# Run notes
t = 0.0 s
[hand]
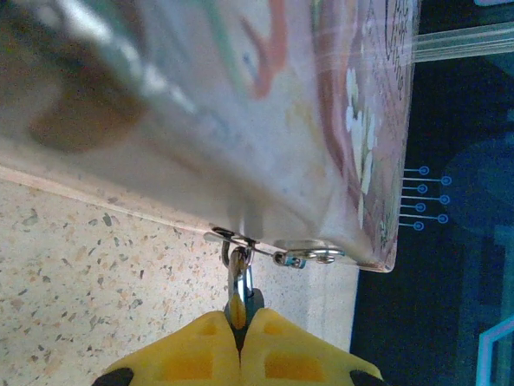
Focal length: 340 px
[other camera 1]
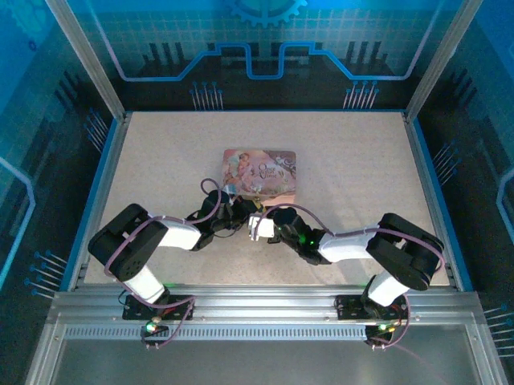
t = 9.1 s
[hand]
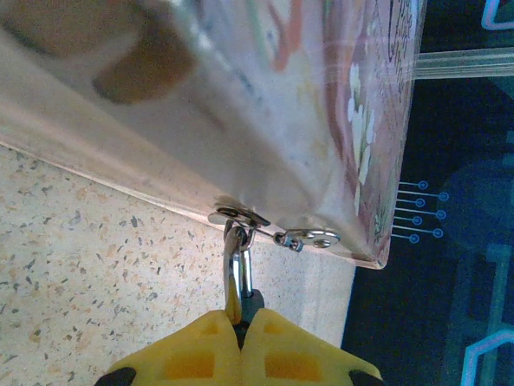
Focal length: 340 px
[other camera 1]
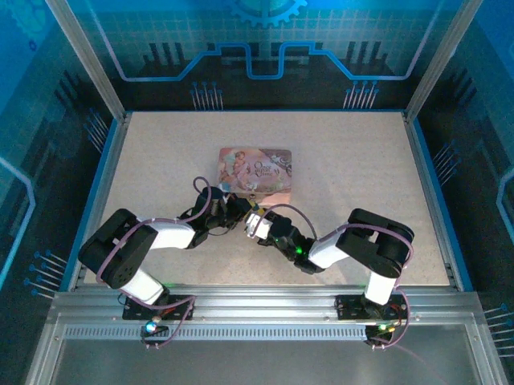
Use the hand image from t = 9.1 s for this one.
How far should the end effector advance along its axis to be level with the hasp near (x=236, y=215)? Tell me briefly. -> Estimated 0.012 meters.
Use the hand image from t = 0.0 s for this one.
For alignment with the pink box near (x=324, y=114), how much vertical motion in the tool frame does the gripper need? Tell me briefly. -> 0.056 meters up relative to the gripper axis.
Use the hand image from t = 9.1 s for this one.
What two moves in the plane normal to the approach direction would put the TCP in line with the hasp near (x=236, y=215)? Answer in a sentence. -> Move the gripper 0.001 meters left and 0.030 meters up.
